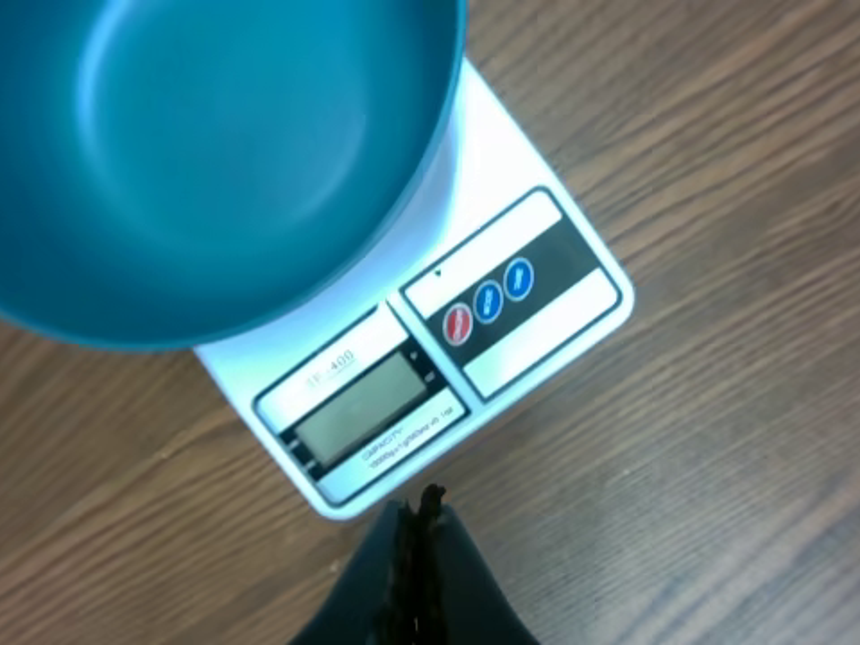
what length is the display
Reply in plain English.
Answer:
52 mm end to end.
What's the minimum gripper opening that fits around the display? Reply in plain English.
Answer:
Looks like 20 mm.
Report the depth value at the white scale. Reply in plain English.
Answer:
I'd estimate 223 mm.
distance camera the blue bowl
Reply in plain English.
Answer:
The blue bowl sits about 214 mm away.
